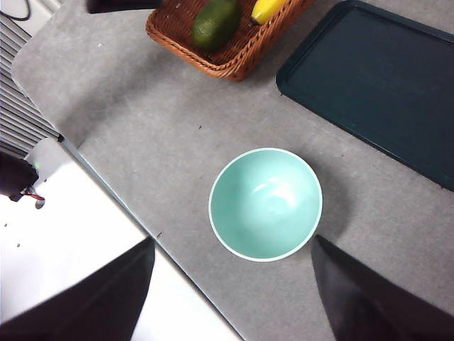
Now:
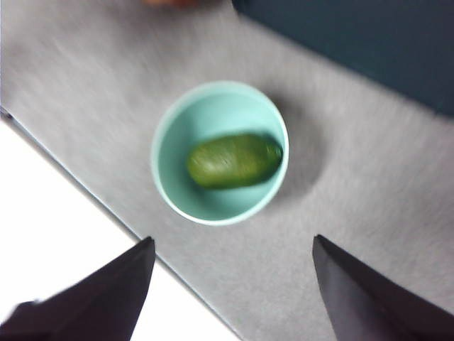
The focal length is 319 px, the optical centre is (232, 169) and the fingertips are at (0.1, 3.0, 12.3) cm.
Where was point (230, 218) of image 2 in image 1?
[266, 258]
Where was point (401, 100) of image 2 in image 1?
[413, 174]
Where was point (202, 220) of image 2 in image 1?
[242, 255]
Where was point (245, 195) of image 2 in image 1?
[282, 240]
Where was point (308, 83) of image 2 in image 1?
[336, 152]
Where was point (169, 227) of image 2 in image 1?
[210, 263]
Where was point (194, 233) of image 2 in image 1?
[232, 269]
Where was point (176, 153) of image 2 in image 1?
[225, 199]
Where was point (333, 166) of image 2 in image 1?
[355, 222]
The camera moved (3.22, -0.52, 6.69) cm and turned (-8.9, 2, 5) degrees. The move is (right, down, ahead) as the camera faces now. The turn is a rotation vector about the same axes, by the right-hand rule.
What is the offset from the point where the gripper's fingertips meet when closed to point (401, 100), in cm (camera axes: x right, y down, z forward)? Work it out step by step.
In image 1: (413, 174)
Lens distortion: small
Corrected for the turn = (413, 174) rotated by (8.9, -2, -5) degrees = (398, 109)
Disparity in y = 109 - 100 = 9 px, too small to triangulate
Depth by eye ≈ 27.9 cm
Right of the camera = (x - centre x) * depth / focal length = (401 - 232) * 27.9 / 319 = 14.8 cm
Down from the camera = (y - centre y) * depth / focal length = (100 - 169) * 27.9 / 319 = -6.0 cm
From the fingertips = (right, down, depth) - fingertips = (14.8, -6.0, 27.9) - (0.1, 3.0, 12.3) = (14.7, -9.0, 15.6) cm
Between the fingers? no
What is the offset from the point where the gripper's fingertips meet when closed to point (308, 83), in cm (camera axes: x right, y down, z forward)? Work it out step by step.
In image 1: (336, 152)
Lens distortion: small
Corrected for the turn = (336, 152) rotated by (8.9, -2, -5) degrees = (322, 93)
Disparity in x = 322 - 308 = 14 px
Pixels from centre = 322 - 232 = 90 px
Depth = (focal length * move right - pixels from centre * move ahead) / disparity = (319 * 3.22 - 90 * 6.69) / 14 = (1027.18 - 602.1) / 14 = 425.08 / 14 = 30.4 cm
Right of the camera = (x - centre x) * depth / focal length = (308 - 232) * 30.4 / 319 = 7.2 cm
Down from the camera = (y - centre y) * depth / focal length = (83 - 169) * 30.4 / 319 = -8.2 cm
From the fingertips = (right, down, depth) - fingertips = (7.2, -8.2, 30.4) - (0.1, 3.0, 12.3) = (7.1, -11.2, 18.1) cm
Between the fingers? no
